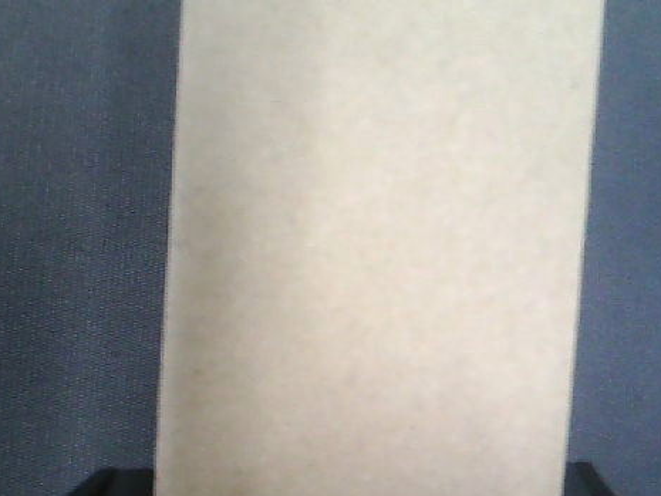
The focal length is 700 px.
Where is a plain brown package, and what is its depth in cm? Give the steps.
Pixel: (380, 178)
Endpoints: (166, 324), (572, 347)
Size in the image = √((572 - 166)² + (347 - 324)²) = 407 px
Real size ≈ 4.8 cm
Depth = focal length · real size / size in the image = 700 · 4.8 / 407 = 8.3 cm
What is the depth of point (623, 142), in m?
0.40
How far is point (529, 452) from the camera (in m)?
0.08
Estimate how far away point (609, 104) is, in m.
0.40
